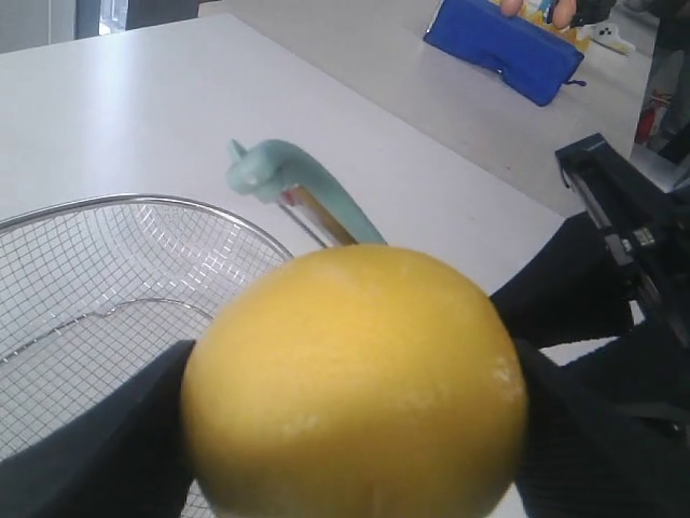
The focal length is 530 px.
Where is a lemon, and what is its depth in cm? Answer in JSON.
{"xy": [353, 389], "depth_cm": 8.1}
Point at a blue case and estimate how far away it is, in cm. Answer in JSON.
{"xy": [533, 59], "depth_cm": 110.8}
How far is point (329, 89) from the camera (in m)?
0.789
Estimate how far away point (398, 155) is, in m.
0.694
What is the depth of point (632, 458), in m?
0.072
